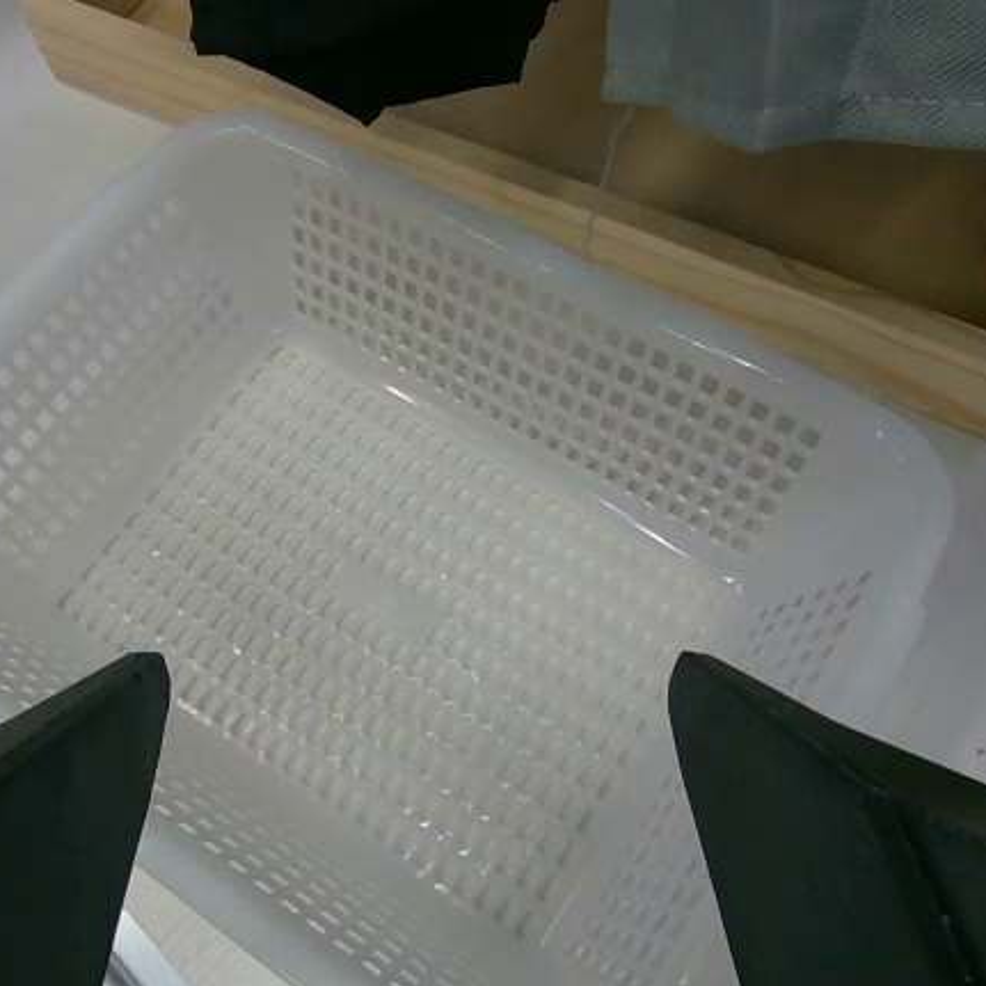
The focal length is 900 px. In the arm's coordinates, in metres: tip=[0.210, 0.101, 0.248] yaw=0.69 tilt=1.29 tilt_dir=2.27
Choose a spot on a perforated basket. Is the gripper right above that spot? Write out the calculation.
Perforated basket: pixel (490, 337)
Where the gripper would land: (449, 840)
Gap right in the image ≈ 0.023 m
Gap up in the image ≈ 0.202 m
Image right, in the arm's axes = (cos(yaw), sin(yaw)) = (cos(0.69), sin(0.69)) = (0.771, 0.637)
Image up, in the arm's axes = (-sin(yaw), cos(yaw)) = (-0.637, 0.771)
Move = gap right × image right + gap up × image up = 0.023 × (0.771, 0.637) + 0.202 × (-0.637, 0.771) = (-0.111, 0.170) m
Target = tip + move = (0.210, 0.101) + (-0.111, 0.170) = (0.099, 0.271) m
Distance to move = √((-0.111)² + 0.170²) = 0.203 m
Lined up (within 0.02 m)? 0.203 ≥ 0.02, so no
